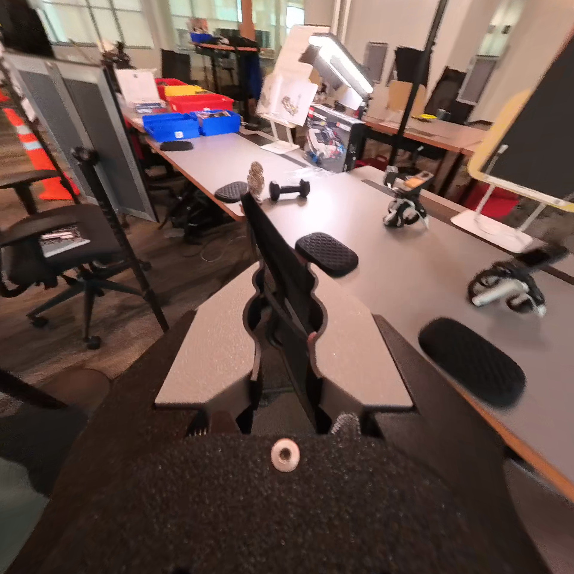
Question: The surface at (546, 88) nearer to the lens than the surface at (531, 30)? (yes/no)
Answer: Yes

Question: The surface at (173, 177) nearer to the lens than the surface at (122, 136)? (yes/no)
Answer: No

Question: The surface at (49, 415) nearer to the lens than the surface at (520, 0)? (yes/no)
Answer: Yes

Question: Camera distance of the surface at (339, 3)?
Answer: 15.1 feet

